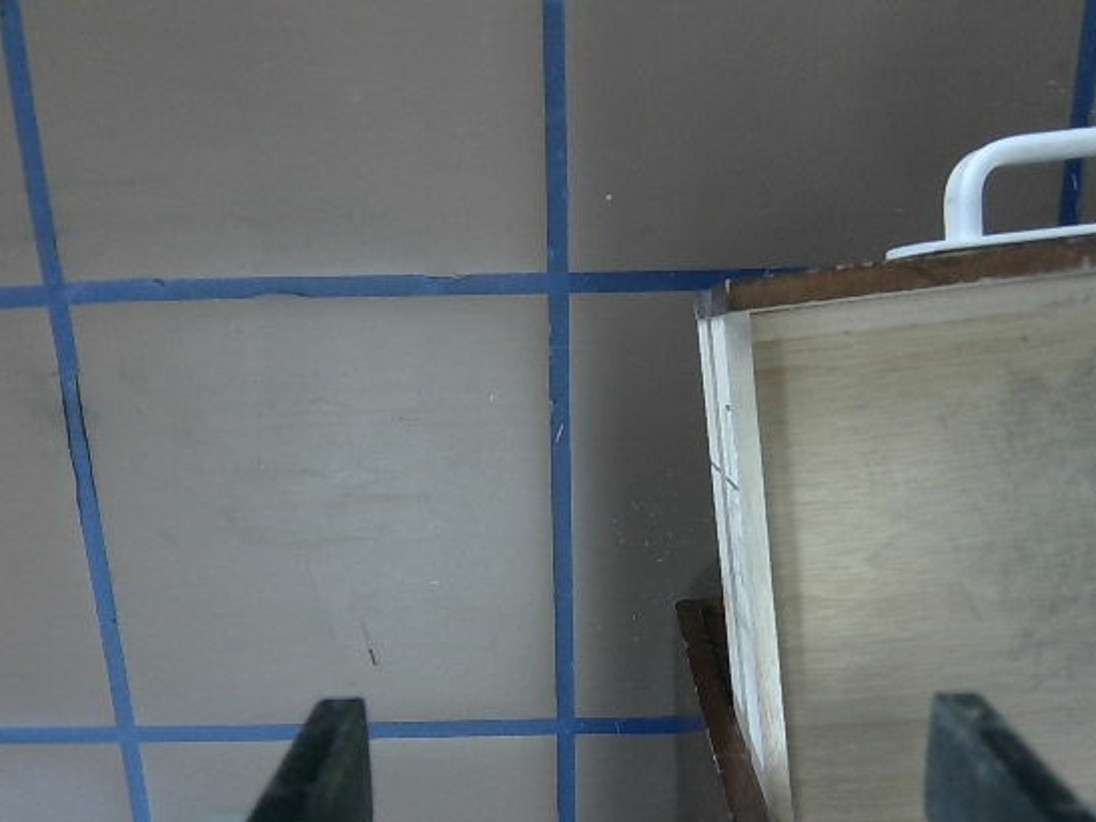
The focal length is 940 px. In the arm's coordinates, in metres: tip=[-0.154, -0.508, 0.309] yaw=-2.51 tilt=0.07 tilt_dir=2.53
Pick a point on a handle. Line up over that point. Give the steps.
Handle: at (968, 185)
Where the gripper would land: (604, 388)
Gap right in the picture ≈ 0.114 m
Gap up in the picture ≈ 0.088 m
Picture right, in the arm's axes = (cos(yaw), sin(yaw)) = (cos(-2.51), sin(-2.51)) = (-0.807, -0.590)
Picture up, in the arm's axes = (-sin(yaw), cos(yaw)) = (0.590, -0.807)
Move = gap right · picture right + gap up · picture up = 0.114 · (-0.807, -0.590) + 0.088 · (0.590, -0.807) = (-0.040, -0.138) m
Goal = tip + move = (-0.154, -0.508) + (-0.040, -0.138) = (-0.194, -0.646) m
Length of the move = √((-0.040)² + (-0.138)²) = 0.144 m
Lined up already (within 0.02 m)? 0.144 ≥ 0.02, so no
